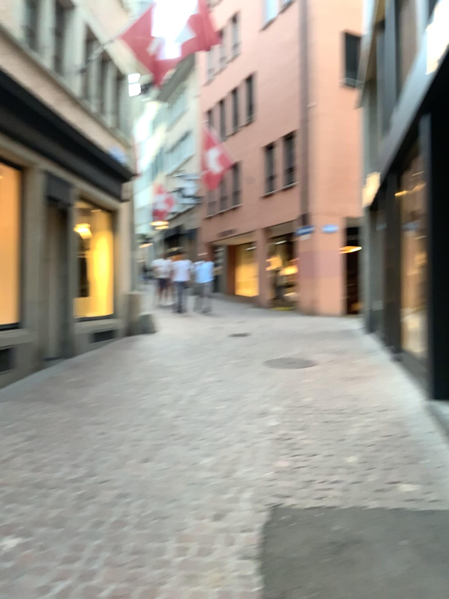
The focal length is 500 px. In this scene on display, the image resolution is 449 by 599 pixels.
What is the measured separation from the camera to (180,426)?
4.24 m

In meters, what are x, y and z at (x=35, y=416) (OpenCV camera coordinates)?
(-1.69, 1.11, 4.51)

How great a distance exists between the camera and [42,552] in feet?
7.79

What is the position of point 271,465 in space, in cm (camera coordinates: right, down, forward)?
(32, 115, 335)

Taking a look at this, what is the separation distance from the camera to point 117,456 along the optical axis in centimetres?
356

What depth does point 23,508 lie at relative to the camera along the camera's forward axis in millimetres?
2828

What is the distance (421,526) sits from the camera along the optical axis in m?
2.54

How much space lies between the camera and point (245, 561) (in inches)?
88.7

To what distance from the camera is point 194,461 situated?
3.45 metres

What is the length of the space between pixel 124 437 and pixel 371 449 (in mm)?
1879

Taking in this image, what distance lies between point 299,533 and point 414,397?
8.97 feet

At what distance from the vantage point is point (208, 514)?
2682 millimetres

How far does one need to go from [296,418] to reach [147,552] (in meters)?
2.27

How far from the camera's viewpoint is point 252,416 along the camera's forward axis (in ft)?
14.7

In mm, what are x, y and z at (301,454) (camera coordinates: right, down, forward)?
(552, 1137, 3551)
